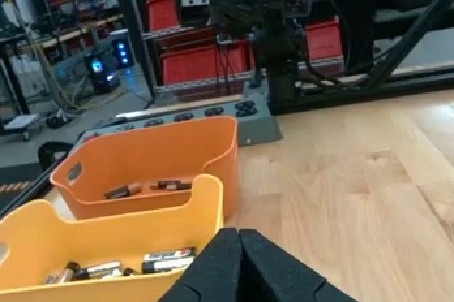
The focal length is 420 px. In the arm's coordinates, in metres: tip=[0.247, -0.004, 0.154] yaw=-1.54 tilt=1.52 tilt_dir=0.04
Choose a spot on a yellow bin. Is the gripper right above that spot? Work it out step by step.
Yellow bin: at (16, 268)
Spot straight below the gripper: below the picture
Offset right in the picture: about -0.212 m
Offset up in the picture: about 0.219 m
Picture right, in the arm's axes = (cos(yaw), sin(yaw)) = (cos(-1.54), sin(-1.54)) = (0.031, -1.000)
Picture up, in the arm's axes = (-sin(yaw), cos(yaw)) = (1.000, 0.031)
Move = offset right * picture right + offset up * picture up = -0.212 * (0.031, -1.000) + 0.219 * (1.000, 0.031) = (0.212, 0.219) m
Target = tip + move = (0.247, -0.004) + (0.212, 0.219) = (0.459, 0.215) m
Distance to move = sqrt(0.212^2 + 0.219^2) = 0.305 m
Lined up (within 0.02 m)? 0.305 >= 0.02, so no
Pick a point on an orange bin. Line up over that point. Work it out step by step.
Orange bin: at (170, 151)
Spot straight below the gripper: below the picture
Offset right in the picture: about -0.085 m
Offset up in the picture: about 0.425 m
Picture right, in the arm's axes = (cos(yaw), sin(yaw)) = (cos(-1.54), sin(-1.54)) = (0.031, -1.000)
Picture up, in the arm's axes = (-sin(yaw), cos(yaw)) = (1.000, 0.031)
Move = offset right * picture right + offset up * picture up = -0.085 * (0.031, -1.000) + 0.425 * (1.000, 0.031) = (0.422, 0.098) m
Target = tip + move = (0.247, -0.004) + (0.422, 0.098) = (0.669, 0.094) m
Distance to move = sqrt(0.422^2 + 0.098^2) = 0.433 m
Lined up before moving (within 0.02 m)? 0.433 >= 0.02, so no
